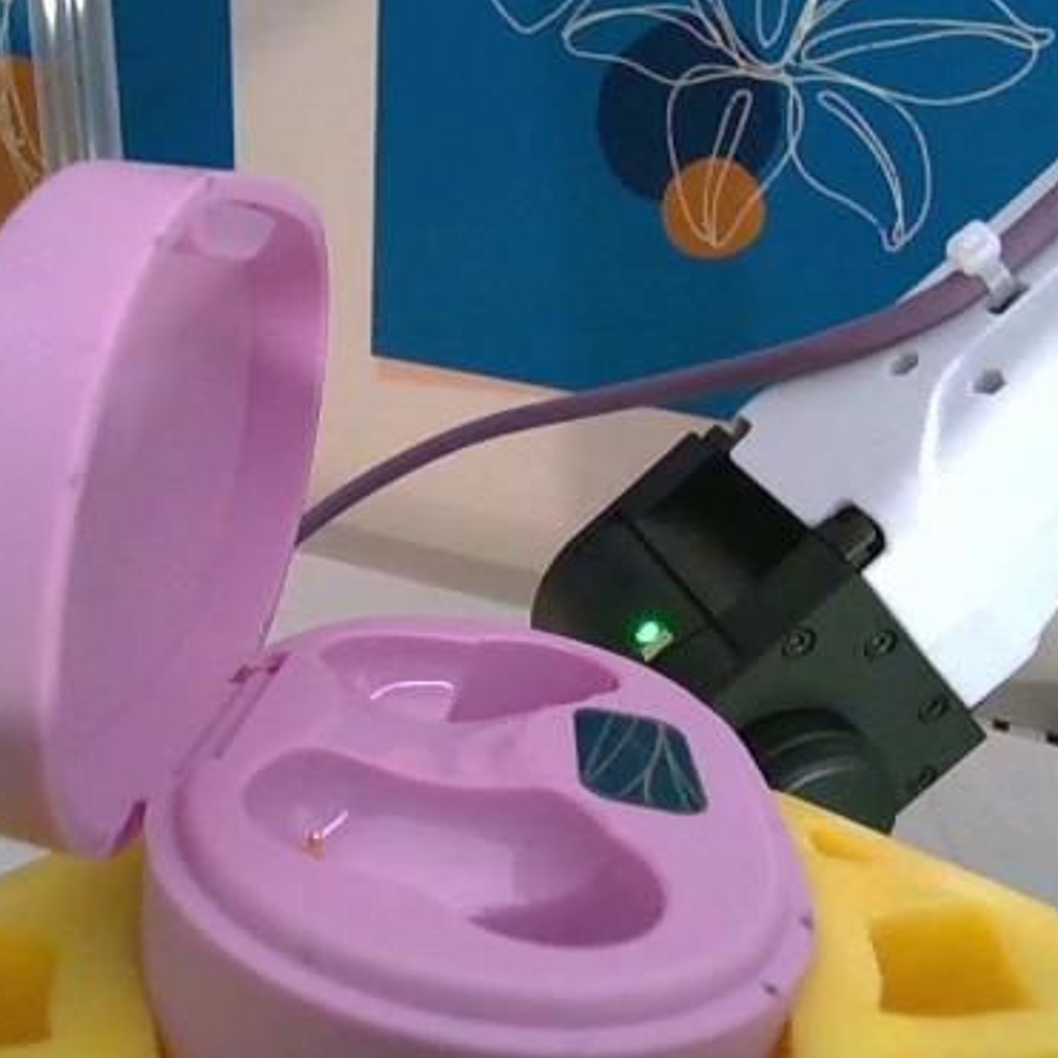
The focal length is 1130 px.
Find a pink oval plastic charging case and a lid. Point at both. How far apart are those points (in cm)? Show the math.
Pink oval plastic charging case: pixel (477, 885), depth ≈ 7.1 cm
Lid: pixel (181, 409), depth ≈ 8.5 cm
Gap across the image ≈ 3.8 cm
Depth gap = 8.5 - 7.1 = 1.4 cm
Total distance = sqrt(gap across the image^2 + depth gap^2) = sqrt(3.8^2 + 1.4^2) = 4.0 cm
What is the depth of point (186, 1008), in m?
0.062
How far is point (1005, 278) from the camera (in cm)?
21.4
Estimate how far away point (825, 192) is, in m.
0.649
